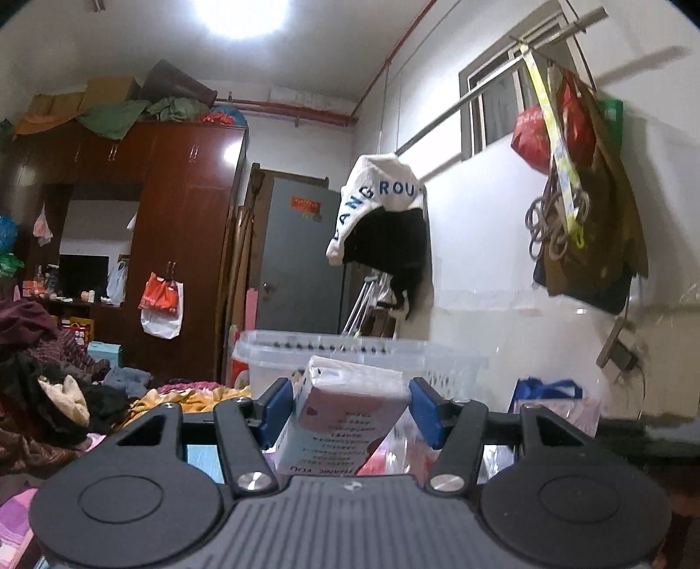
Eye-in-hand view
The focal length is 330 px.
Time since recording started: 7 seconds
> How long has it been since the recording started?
It has been 7 seconds since the recording started.
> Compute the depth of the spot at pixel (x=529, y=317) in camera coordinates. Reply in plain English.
The spot at pixel (x=529, y=317) sits about 0.94 meters away.
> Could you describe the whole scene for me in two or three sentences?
The view looks up into a cluttered, high-ceilinged room with a bright light overhead and a tall reddish-brown wardrobe with things stacked on top. Piles of clothes fill the left side, while bags and garments hang from a pole along the white wall on the right. In front, a gripper holds a printed box near a clear plastic bin, with a grey door in the background.
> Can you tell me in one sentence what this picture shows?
A black gripper with blue-tipped jaws holds a small printed box in a cluttered room full of clothes and household items.
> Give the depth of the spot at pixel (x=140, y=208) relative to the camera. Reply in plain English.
About 2.15 meters from the camera.
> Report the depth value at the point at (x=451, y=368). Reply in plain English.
Close to 0.33 meters.
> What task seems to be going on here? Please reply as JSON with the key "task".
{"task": "holding a small printed box in the gripper, possibly to move it or put it in the clear plastic bin behind it"}
